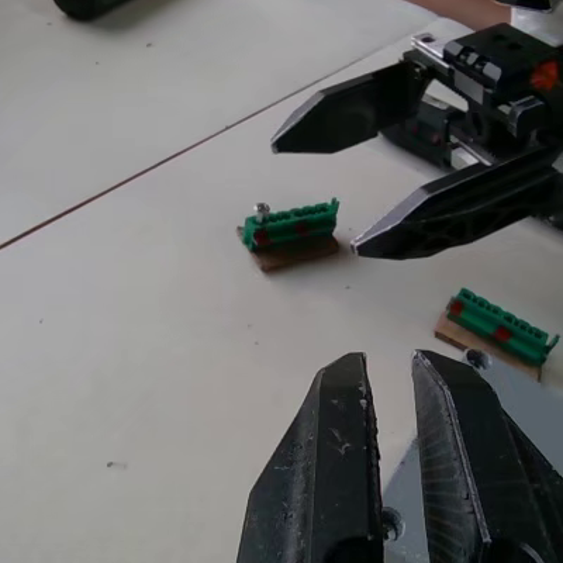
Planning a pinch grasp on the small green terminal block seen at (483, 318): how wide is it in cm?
Best guess: 1.5 cm.
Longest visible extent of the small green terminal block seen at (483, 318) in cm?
Estimated 4.9 cm.
